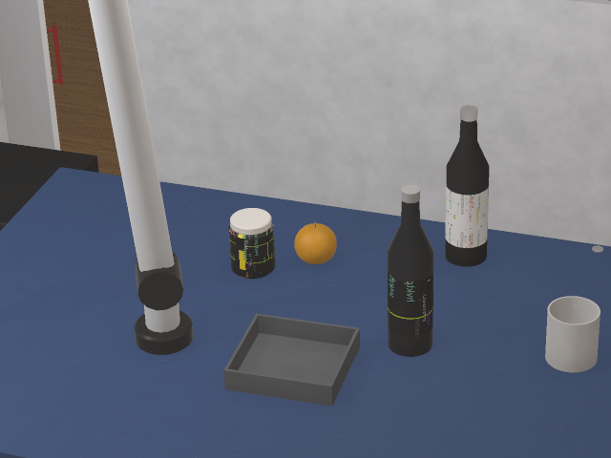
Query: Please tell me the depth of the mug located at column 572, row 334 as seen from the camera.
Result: About 281cm
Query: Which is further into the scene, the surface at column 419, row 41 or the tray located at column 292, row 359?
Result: The surface at column 419, row 41
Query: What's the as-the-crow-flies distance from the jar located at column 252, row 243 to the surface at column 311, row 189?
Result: About 69cm
